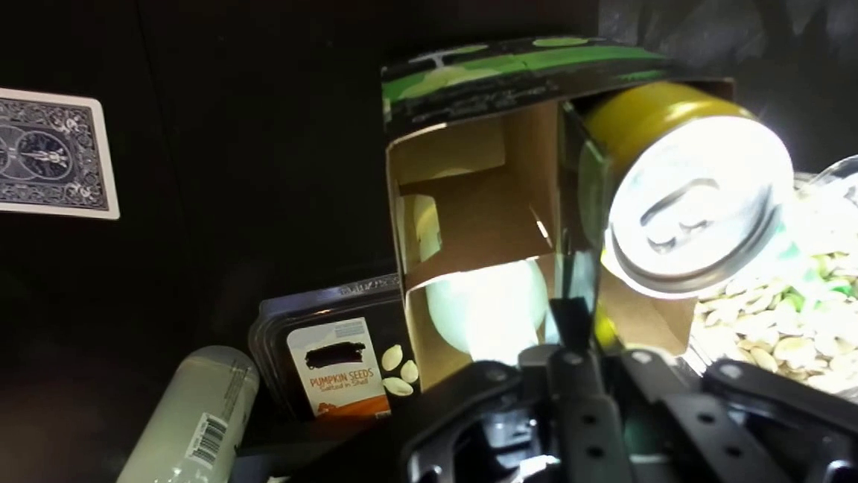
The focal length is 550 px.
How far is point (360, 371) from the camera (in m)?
0.358
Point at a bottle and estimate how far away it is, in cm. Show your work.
Position in the image: (190, 440)
Endpoints: (147, 425), (231, 471)
Size in the image = √((231 - 147)² + (471 - 425)²) = 96 px
Physical size ≈ 5.0 cm
Depth = focal length · physical size / size in the image = 550 · 5.0 / 96 = 28.6 cm
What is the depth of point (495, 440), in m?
0.122
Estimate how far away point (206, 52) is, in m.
0.265
